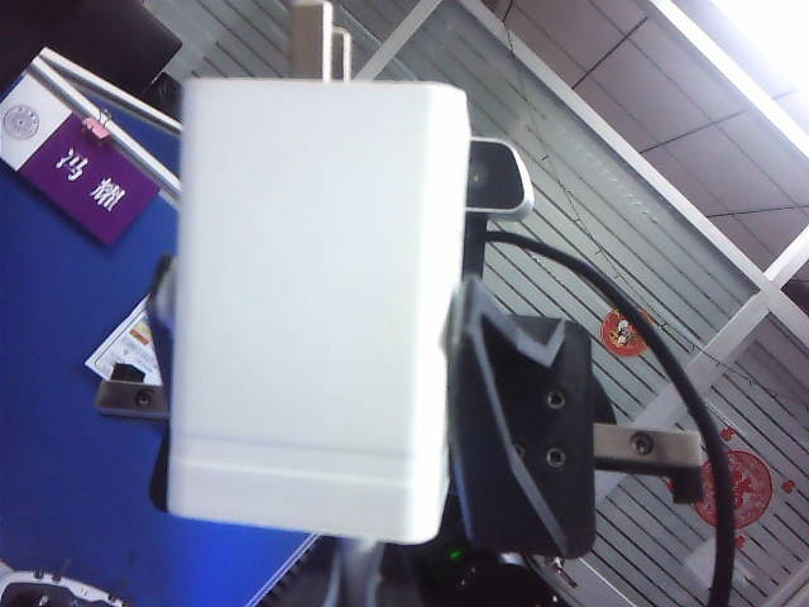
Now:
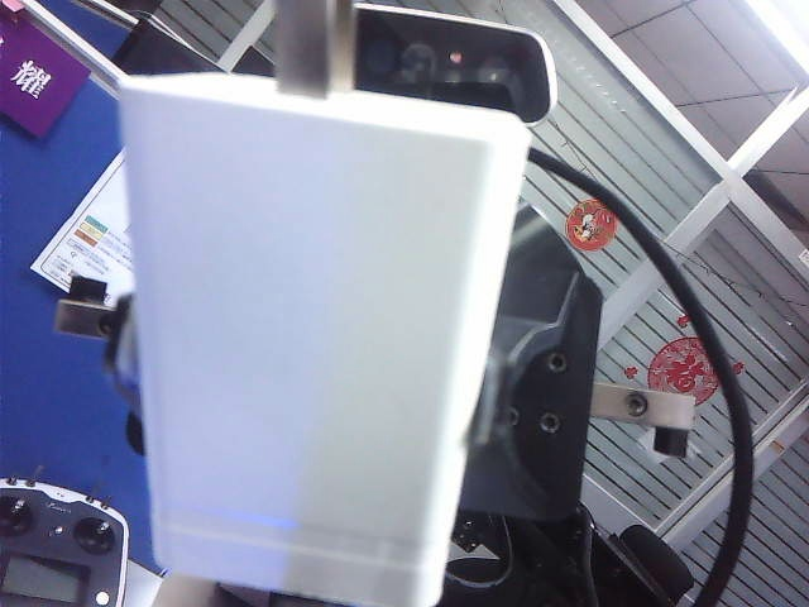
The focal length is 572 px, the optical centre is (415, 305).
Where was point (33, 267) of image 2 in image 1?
[88, 363]
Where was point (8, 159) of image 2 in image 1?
[77, 264]
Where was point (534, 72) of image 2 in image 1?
moved
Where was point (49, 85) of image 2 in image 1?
[123, 200]
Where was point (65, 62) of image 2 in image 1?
[138, 182]
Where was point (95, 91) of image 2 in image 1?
[163, 206]
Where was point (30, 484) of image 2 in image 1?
[56, 580]
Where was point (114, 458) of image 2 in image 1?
[140, 556]
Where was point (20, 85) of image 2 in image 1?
[97, 199]
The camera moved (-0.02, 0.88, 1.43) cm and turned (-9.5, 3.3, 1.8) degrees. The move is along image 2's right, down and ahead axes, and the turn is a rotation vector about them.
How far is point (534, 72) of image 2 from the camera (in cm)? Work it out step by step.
In image 1: it moved, so can't triangulate
Estimated depth: about 15.4 cm
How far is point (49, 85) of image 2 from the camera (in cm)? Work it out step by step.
In image 1: (123, 200)
Lens distortion: small
Without the rotation = (123, 200) rotated by (9.5, -3.3, -1.8) degrees = (60, 103)
Shift in y = 103 - 85 = 18 px
Pixels from centre = 103 - 305 = -202 px
Depth = (focal length * move down - pixels from centre * move ahead) / shift = (572 * 0.88 - (-202) * 1.43) / 18 = (503.36 - (-288.86)) / 18 = 792.22 / 18 = 44.0 cm
